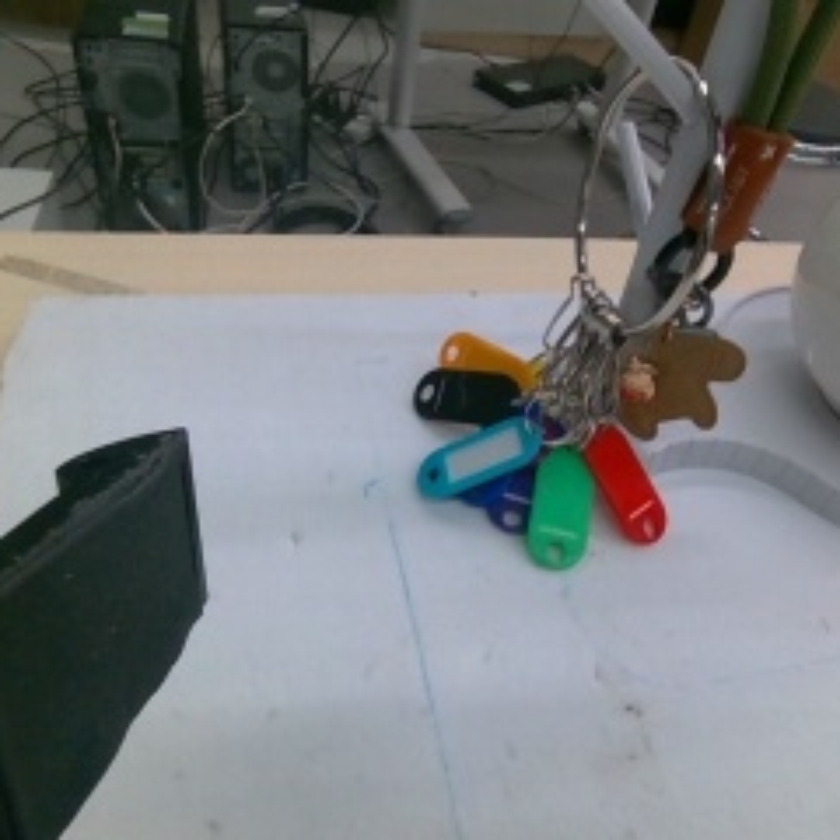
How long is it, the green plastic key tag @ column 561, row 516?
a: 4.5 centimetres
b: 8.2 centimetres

a

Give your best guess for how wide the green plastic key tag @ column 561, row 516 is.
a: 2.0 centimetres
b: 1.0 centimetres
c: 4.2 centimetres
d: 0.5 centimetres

a

